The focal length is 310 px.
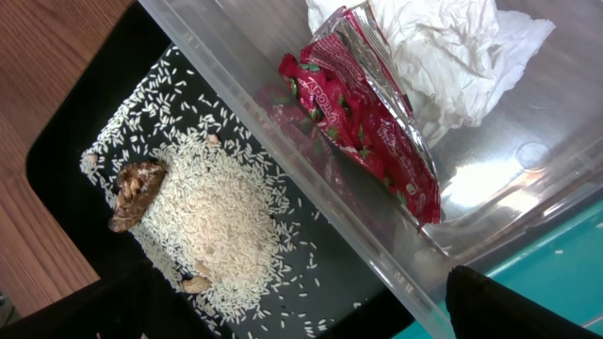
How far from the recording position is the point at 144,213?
26.2 cm

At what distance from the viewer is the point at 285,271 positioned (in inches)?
9.26

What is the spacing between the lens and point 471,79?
165 mm

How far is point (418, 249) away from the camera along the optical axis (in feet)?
0.666

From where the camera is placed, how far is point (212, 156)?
240 millimetres

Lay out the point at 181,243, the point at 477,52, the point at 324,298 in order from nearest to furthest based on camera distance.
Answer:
the point at 477,52 < the point at 324,298 < the point at 181,243

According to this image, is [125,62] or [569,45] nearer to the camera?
[569,45]

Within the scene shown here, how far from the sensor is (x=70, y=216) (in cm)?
24.4

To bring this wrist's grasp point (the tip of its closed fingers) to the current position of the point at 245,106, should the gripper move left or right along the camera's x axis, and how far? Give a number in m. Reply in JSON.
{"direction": "left", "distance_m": 0.022}

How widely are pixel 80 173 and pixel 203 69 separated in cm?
22.6

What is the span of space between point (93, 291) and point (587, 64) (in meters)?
0.252

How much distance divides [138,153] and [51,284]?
18.2 cm

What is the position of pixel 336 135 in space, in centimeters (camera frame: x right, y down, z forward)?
(2.0, -2.1, 18.0)

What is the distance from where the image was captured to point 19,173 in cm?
30.2

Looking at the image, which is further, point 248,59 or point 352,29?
point 248,59

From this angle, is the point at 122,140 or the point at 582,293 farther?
the point at 122,140

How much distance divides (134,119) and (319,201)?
0.210 m

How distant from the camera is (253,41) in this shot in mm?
222

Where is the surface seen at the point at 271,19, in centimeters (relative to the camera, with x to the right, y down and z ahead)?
(-2.2, -10.8, 21.7)

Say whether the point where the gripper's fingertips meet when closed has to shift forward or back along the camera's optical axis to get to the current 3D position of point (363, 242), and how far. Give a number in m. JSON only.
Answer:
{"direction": "forward", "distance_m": 0.021}

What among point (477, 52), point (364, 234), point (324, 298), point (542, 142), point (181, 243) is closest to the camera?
point (364, 234)

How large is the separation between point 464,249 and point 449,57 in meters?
0.120

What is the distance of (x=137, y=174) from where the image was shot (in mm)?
237

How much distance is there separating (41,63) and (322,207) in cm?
31.8

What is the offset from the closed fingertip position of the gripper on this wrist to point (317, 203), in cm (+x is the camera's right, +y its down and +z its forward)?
(0.7, -2.1, 2.3)

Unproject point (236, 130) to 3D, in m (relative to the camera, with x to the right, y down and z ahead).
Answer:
(-0.050, -0.030, 0.233)

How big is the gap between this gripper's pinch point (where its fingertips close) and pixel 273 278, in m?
0.153
